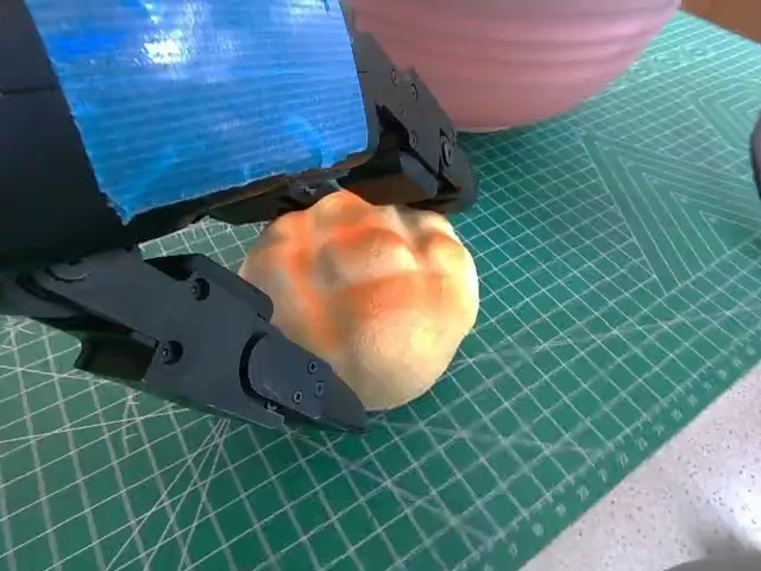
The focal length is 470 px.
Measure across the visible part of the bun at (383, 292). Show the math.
True span ≈ 6.4 cm
Edges: (295, 211), (452, 356)
Span in the image = √((452 - 295)² + (356 - 211)²) = 214 px
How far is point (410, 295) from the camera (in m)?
0.13
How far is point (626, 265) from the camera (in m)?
0.20
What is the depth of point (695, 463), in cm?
15.0
